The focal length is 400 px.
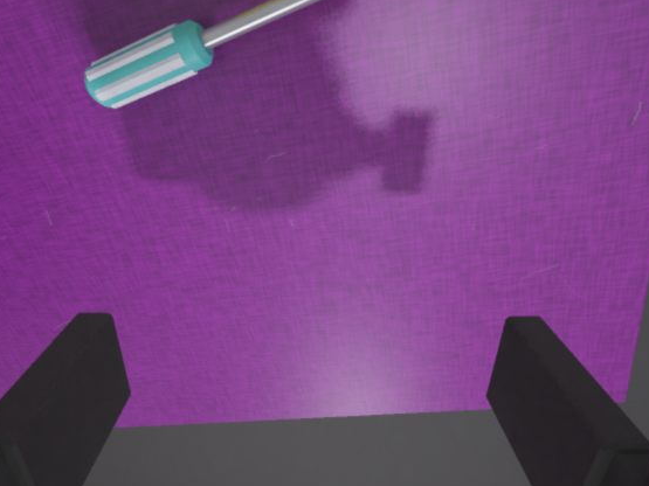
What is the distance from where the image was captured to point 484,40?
18.1 cm

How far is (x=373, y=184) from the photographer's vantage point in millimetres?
218

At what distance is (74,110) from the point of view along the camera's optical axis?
0.211m

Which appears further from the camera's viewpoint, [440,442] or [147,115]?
[440,442]

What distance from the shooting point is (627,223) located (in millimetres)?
218

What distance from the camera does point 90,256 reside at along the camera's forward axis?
257 mm

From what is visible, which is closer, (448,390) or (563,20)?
(563,20)

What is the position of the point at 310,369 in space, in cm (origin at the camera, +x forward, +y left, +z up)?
(29.1, 1.1, -9.1)

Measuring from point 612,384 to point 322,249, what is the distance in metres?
0.214

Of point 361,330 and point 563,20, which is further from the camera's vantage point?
point 361,330

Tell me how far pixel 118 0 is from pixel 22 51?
0.200ft

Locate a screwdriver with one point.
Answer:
(190, 47)

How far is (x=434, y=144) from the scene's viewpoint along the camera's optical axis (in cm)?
20.5

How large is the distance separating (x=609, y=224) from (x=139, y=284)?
28.1 centimetres

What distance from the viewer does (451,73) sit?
0.189 metres

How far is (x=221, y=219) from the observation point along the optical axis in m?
0.236

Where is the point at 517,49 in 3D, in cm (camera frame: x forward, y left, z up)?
(18.2, -8.6, 8.6)

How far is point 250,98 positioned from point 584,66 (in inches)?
6.07
